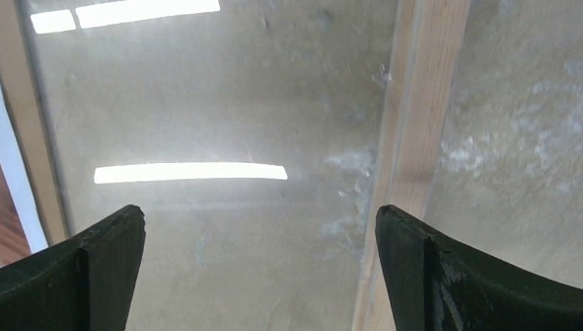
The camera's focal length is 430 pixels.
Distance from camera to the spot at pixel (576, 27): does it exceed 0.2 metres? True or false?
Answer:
false
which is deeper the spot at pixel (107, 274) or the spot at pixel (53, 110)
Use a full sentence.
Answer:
Of the spot at pixel (107, 274) and the spot at pixel (53, 110), the one with the larger depth is the spot at pixel (53, 110).
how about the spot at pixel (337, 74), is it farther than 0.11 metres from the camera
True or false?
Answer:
true
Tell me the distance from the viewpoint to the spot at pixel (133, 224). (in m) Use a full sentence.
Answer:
The spot at pixel (133, 224) has a depth from the camera of 0.131 metres.
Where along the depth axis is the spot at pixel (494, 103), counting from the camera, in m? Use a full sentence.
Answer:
Seen from the camera, the spot at pixel (494, 103) lies at a depth of 0.171 metres.
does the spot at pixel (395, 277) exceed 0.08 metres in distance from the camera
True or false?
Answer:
true
